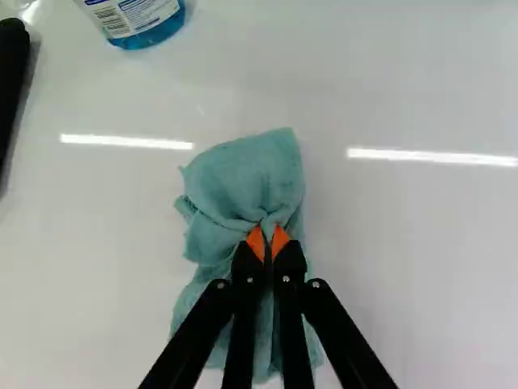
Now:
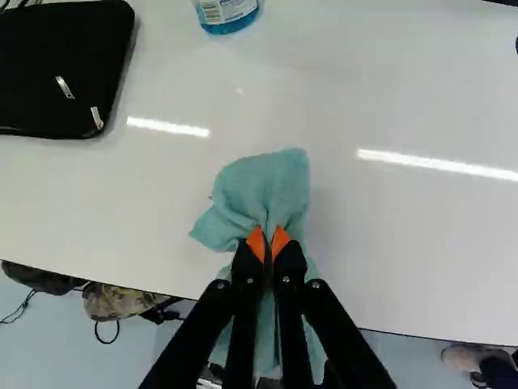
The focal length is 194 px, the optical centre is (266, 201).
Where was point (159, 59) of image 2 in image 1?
[59, 92]
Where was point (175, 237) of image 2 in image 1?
[87, 348]
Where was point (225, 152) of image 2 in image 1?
[149, 216]
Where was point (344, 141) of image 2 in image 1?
[317, 184]
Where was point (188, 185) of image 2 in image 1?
[100, 270]
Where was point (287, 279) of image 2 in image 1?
on the gripper
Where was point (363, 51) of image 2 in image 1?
[334, 53]
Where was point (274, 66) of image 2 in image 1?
[213, 86]
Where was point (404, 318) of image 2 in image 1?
out of view
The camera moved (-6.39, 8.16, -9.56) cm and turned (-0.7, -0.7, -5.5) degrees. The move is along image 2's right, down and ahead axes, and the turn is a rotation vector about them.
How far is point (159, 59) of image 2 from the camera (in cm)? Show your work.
Match in image 1: (59, 92)
Lens distortion: too large to triangulate
Estimated depth ≈ 34.4 cm
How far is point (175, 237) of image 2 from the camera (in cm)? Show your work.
Match in image 1: (87, 348)
Lens distortion: too large to triangulate
Estimated depth ≈ 30.3 cm
